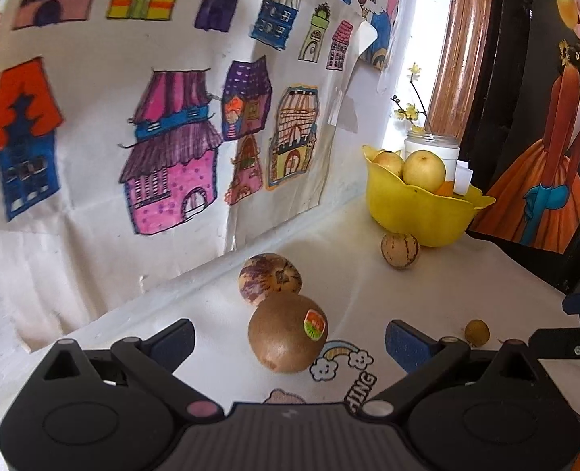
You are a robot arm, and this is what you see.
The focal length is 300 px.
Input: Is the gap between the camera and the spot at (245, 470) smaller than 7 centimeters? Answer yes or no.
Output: Yes
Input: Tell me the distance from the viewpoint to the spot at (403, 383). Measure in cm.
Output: 6.7 centimeters
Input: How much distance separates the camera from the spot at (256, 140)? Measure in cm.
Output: 24.6 centimeters
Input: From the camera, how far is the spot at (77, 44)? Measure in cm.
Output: 9.6 centimeters
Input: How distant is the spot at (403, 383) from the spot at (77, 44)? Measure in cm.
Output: 19.2 centimeters
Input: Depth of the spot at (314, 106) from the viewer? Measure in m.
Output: 0.296 meters
